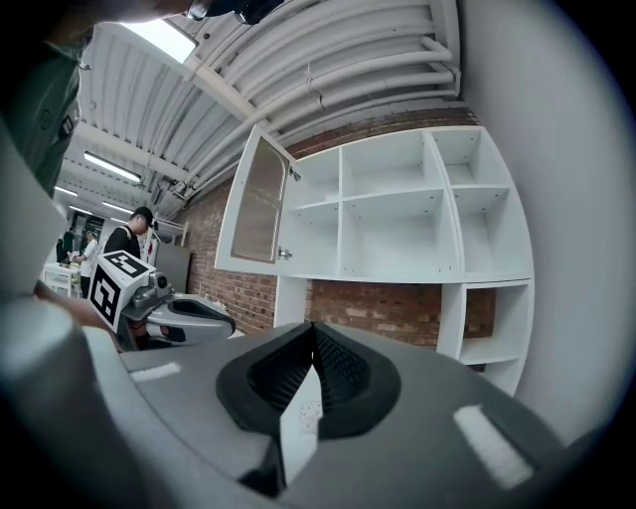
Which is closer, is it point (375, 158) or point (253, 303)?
point (375, 158)

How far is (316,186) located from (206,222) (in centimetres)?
195.0

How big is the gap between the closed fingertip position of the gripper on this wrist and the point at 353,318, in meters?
0.79

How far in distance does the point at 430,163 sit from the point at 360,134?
2.499ft

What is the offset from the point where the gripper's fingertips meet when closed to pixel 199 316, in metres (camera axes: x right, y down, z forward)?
(-0.128, 0.027, 0.034)

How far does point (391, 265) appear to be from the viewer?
68.7 cm

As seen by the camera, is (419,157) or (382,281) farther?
(419,157)

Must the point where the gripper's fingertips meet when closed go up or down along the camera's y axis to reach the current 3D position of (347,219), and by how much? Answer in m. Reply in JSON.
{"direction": "up", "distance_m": 0.183}

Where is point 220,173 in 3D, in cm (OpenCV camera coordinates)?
(-129.7, -101.3, 172.7)

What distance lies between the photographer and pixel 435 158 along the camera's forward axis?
1.491ft

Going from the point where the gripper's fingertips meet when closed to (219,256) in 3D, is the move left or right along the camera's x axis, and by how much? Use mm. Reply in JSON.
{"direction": "left", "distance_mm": 312}

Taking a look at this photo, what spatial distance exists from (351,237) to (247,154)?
0.59m

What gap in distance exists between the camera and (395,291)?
712 millimetres

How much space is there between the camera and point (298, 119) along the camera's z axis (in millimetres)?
1092

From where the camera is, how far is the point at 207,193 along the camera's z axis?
2.28 meters

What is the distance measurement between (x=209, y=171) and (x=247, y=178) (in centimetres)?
185.7

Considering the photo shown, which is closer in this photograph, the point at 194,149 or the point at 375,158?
the point at 375,158

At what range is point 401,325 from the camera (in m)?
0.66

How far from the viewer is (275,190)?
67.7cm

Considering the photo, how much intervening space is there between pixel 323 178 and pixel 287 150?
79.6 centimetres

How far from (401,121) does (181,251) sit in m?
3.05

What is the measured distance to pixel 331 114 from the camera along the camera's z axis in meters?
1.02

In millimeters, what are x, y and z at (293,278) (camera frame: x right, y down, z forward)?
(-116, 161, 776)

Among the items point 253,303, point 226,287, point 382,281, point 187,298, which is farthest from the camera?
point 226,287

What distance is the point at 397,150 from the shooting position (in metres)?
0.64

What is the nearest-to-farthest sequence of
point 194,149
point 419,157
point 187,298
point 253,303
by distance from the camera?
point 187,298 < point 419,157 < point 253,303 < point 194,149

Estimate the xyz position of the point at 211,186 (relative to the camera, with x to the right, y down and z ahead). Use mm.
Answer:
(-1765, -1042, 2149)
